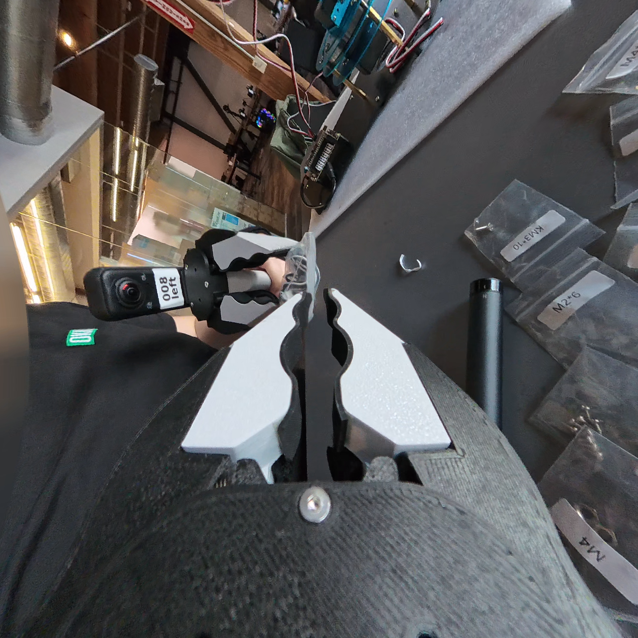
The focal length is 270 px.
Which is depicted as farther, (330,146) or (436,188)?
(330,146)

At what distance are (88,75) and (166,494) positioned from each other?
6.402 metres

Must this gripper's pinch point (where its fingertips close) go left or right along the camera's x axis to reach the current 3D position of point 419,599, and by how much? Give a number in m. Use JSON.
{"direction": "right", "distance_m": 0.017}

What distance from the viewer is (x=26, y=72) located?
2.031 m

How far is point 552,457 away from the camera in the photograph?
0.118m

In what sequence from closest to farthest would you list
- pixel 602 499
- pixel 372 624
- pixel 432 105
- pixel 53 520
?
pixel 372 624
pixel 602 499
pixel 53 520
pixel 432 105

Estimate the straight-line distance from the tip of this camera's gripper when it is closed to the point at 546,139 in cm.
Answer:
16.4

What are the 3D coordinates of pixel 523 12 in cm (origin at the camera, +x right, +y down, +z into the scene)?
(14.6, -21.9, 19.1)

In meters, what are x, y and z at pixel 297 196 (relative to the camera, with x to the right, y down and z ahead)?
(-0.319, -1.856, 4.046)

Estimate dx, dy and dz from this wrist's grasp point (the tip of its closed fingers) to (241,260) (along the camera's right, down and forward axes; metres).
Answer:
(-0.064, -0.037, 0.074)

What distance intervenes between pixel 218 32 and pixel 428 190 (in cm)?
353.4

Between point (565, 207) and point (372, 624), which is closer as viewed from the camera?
point (372, 624)

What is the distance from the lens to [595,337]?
0.116 metres

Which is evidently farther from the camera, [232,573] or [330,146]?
[330,146]

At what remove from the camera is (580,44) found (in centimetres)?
15.6

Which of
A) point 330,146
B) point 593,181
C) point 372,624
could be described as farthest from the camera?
point 330,146

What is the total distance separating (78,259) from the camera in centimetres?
401.1

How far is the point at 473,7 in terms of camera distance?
238mm

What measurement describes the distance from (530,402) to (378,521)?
12.3 cm

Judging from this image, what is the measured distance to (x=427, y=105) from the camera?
255 mm

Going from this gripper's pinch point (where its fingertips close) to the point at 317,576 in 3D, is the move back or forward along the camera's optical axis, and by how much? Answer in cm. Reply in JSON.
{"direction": "back", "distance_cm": 11.1}

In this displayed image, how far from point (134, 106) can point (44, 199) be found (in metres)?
3.373

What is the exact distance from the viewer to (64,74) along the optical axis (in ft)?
12.595

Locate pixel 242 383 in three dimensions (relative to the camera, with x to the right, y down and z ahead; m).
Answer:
(-0.023, 0.020, 0.081)

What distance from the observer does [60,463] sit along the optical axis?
225 mm

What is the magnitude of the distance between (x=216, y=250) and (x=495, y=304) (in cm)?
22.1

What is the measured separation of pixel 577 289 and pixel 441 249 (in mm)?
90
